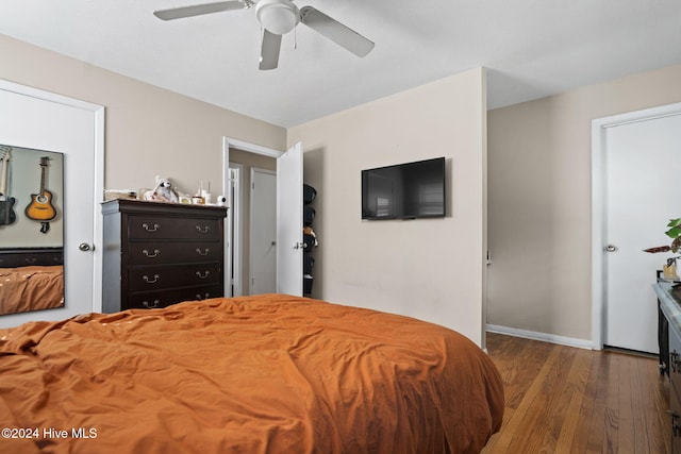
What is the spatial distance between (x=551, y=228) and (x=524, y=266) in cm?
47

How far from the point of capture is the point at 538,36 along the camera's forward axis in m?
2.41

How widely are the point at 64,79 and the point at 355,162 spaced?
104 inches

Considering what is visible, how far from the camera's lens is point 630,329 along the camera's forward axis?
2971mm

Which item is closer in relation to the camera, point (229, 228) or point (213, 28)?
point (213, 28)

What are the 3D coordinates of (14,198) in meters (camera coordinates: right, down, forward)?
(-2.34, -0.21, 2.43)

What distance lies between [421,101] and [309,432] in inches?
124

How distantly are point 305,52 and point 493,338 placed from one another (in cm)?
321

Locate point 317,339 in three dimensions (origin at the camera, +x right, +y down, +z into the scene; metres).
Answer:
(-0.08, 0.41, 1.22)

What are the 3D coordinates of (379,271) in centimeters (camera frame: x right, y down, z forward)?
(41, 47, 357)

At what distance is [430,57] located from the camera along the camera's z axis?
2.72 m

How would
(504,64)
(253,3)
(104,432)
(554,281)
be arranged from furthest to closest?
(554,281) > (504,64) > (253,3) > (104,432)

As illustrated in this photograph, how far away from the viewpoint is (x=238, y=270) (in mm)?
4723

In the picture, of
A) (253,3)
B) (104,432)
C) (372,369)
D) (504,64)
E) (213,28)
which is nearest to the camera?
(104,432)

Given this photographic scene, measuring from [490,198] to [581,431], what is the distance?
8.15 ft

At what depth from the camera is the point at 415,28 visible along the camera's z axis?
91.4 inches

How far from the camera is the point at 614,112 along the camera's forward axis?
3.06 meters

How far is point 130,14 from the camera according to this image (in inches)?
85.5

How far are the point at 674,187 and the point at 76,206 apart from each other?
16.1 ft

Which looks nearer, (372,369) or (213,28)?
(372,369)

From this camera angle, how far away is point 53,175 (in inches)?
102

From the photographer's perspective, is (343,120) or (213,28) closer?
(213,28)

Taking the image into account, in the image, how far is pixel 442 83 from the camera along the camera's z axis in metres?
3.11
